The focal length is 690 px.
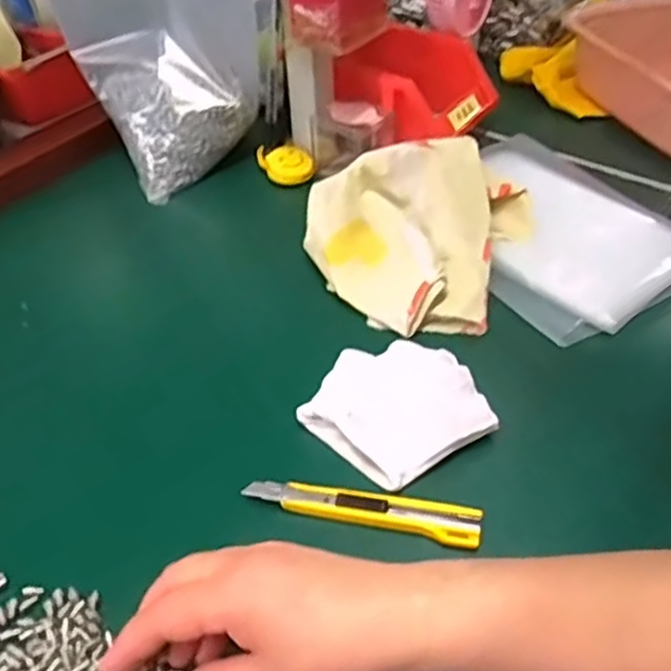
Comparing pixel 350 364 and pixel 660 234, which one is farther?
pixel 660 234

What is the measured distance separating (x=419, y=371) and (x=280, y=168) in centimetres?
29.0

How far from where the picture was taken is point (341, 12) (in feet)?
1.85

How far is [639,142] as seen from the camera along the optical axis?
2.330 feet

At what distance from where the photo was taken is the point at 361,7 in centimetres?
57.9

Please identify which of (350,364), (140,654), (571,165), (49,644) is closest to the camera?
(140,654)

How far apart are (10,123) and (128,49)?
5.59 inches

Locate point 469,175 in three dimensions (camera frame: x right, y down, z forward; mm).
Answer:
(108, -124, 557)

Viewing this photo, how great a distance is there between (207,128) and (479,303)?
0.31 metres

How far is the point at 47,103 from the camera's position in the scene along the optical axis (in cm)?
70.3

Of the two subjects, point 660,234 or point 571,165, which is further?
point 571,165

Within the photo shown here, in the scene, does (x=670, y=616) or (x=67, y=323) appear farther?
(x=67, y=323)

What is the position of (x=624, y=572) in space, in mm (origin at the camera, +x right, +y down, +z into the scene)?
(129, 106, 290)

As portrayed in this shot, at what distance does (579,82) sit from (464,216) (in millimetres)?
383

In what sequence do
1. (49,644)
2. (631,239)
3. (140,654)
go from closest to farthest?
(140,654) < (49,644) < (631,239)

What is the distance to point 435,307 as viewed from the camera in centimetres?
50.8

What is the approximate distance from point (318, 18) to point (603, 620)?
48.1cm

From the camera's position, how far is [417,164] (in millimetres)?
556

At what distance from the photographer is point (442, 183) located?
542 millimetres

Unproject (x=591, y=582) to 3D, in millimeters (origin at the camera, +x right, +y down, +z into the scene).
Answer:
(112, 108, 286)

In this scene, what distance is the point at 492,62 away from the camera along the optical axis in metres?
0.88

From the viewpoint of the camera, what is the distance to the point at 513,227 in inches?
22.15

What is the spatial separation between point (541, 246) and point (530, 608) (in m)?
0.33
